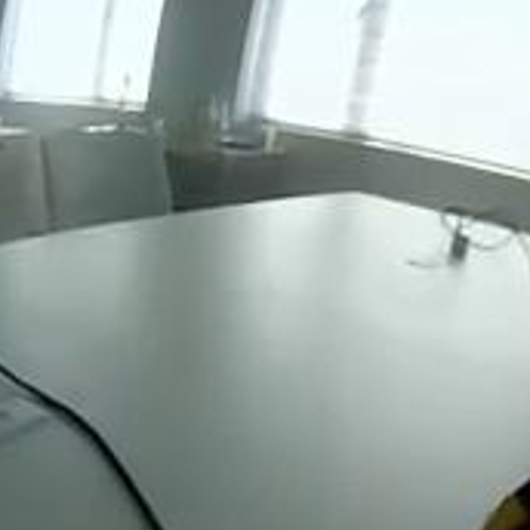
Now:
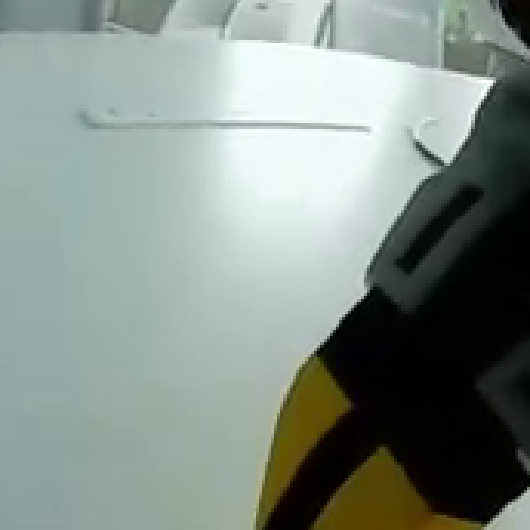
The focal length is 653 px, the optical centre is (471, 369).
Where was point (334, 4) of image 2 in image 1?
[47, 158]
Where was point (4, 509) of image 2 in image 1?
out of view
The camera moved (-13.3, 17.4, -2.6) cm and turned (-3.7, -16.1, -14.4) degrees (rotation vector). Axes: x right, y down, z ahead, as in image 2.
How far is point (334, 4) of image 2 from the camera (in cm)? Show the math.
Same point in image 1: (47, 158)
Lens distortion: too large to triangulate
Depth by eye ≈ 166.7 cm
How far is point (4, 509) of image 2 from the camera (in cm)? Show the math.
Same point in image 1: out of view, so can't triangulate
Depth by eye ≈ 14.1 cm
